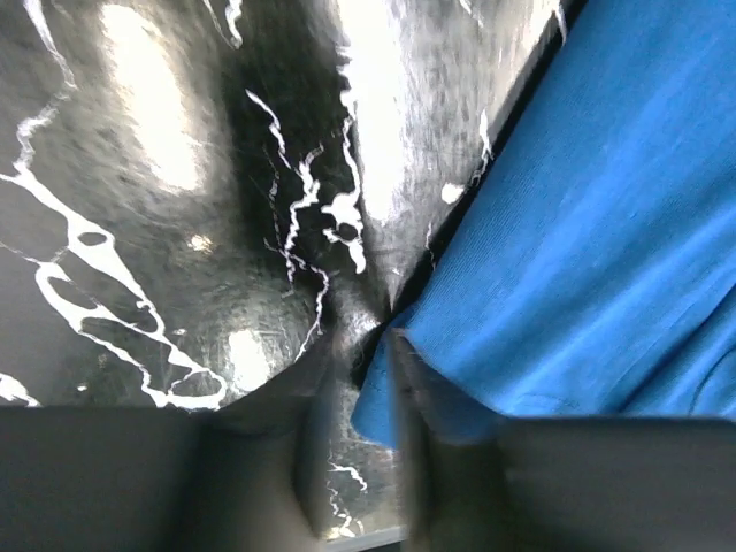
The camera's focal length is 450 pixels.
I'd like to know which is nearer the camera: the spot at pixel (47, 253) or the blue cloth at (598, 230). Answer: It looks like the spot at pixel (47, 253) is nearer.
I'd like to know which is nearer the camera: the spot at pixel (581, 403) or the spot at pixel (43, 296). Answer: It looks like the spot at pixel (43, 296) is nearer.
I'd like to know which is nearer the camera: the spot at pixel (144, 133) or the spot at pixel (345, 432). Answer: It looks like the spot at pixel (144, 133) is nearer.
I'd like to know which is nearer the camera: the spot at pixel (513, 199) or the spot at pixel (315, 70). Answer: It looks like the spot at pixel (315, 70) is nearer.
